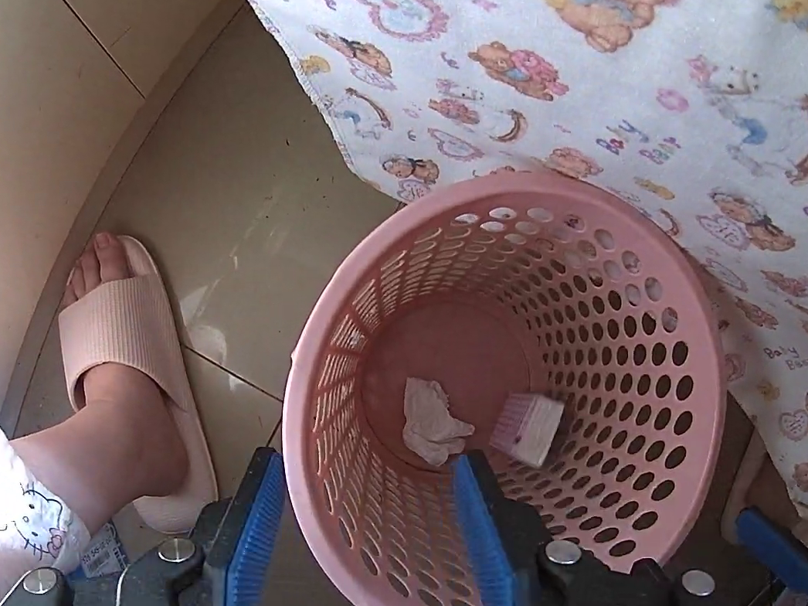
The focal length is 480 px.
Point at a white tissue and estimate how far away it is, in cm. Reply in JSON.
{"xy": [435, 434], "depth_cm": 40.7}
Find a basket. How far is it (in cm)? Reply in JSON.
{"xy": [494, 287], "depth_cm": 37.5}
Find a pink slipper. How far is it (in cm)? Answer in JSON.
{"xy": [121, 322], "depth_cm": 34.5}
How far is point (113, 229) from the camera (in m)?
0.402
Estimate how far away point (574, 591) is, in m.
0.065
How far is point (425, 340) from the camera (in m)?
0.408
